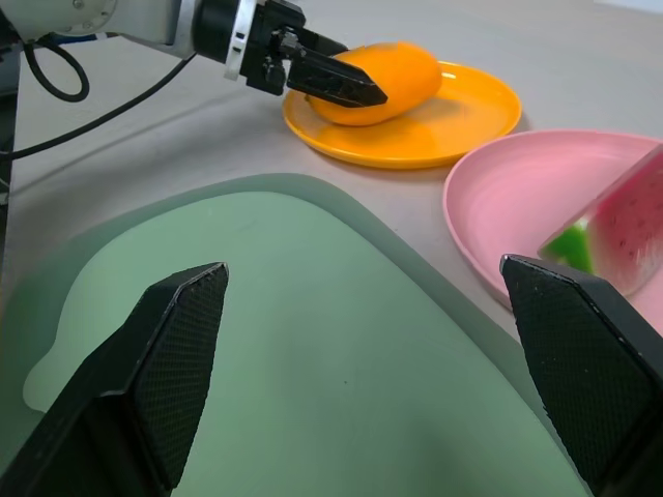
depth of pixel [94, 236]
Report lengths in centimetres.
26.2 cm
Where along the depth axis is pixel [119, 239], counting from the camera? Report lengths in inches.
10.1 in
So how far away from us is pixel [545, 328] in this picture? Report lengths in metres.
0.083 m
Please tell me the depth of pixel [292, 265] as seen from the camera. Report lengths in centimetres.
23.4 cm
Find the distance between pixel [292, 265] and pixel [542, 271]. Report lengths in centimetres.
16.2 cm
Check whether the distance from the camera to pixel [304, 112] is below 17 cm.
no
